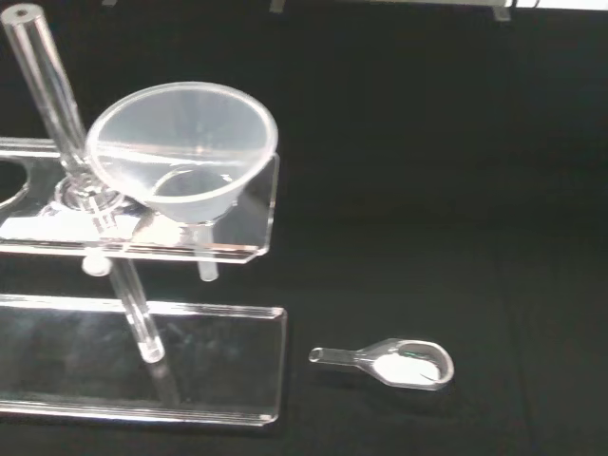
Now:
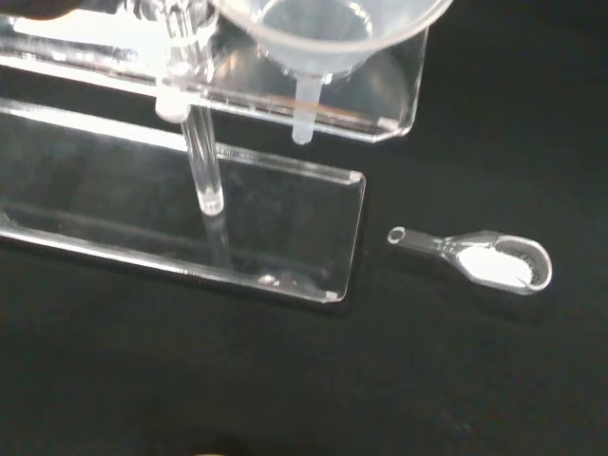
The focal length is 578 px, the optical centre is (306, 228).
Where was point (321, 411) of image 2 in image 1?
out of view
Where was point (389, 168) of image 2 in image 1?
[306, 300]
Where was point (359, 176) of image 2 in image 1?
[280, 310]
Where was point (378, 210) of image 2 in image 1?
[300, 336]
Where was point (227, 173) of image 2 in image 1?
[166, 325]
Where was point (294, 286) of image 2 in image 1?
[233, 415]
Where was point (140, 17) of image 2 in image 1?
[66, 204]
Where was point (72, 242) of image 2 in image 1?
[30, 406]
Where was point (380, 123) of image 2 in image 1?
[246, 248]
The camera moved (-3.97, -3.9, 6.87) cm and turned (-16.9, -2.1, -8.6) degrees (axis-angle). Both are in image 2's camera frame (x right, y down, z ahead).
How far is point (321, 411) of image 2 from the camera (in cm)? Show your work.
Same point in image 1: out of view, so can't triangulate
Depth ≈ 34.4 cm
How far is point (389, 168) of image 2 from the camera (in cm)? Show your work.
Same point in image 1: (306, 300)
Lens distortion: small
With the camera's turn undone = (306, 300) rotated by (16.9, 2.1, 8.6) degrees = (329, 130)
Disparity in x = 329 - 389 = -60 px
Pixels from centre = 329 - 306 = 23 px
Depth = (focal length * move right - pixels from centre * move ahead) / disparity = (578 * (-3.97) - 23 * 6.87) / (-60) = (-2294.66 - 158.01) / (-60) = -2452.67 / (-60) = 40.9 cm
